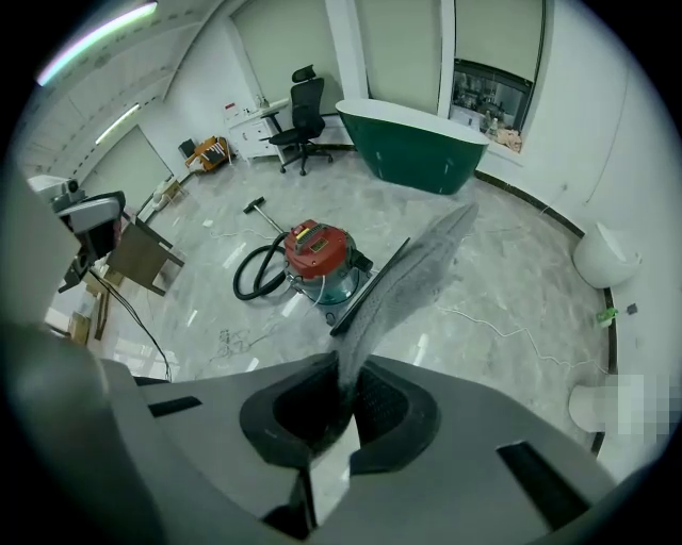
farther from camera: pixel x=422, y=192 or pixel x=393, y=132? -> Pixel x=422, y=192 is further.
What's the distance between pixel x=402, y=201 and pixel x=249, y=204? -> roughly 1.5 m
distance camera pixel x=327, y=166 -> That's 1.7 m.
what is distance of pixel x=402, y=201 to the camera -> Looks like 1.2 m.
